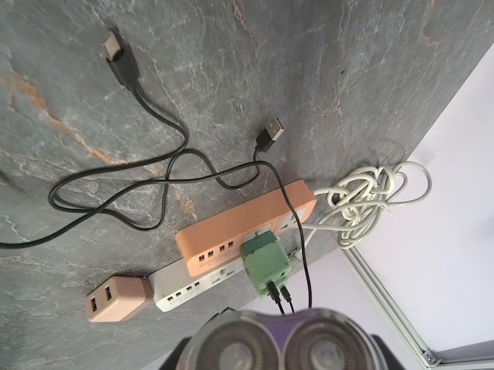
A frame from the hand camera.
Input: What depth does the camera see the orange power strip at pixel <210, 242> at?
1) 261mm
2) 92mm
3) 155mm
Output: 1
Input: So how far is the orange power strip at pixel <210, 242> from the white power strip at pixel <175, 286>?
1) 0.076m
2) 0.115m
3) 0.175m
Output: 1
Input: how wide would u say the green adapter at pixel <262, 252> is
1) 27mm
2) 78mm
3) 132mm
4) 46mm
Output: 4
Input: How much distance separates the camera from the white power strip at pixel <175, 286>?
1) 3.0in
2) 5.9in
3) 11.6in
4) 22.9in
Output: 3
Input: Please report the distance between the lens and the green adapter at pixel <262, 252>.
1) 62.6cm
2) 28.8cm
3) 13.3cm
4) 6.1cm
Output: 2
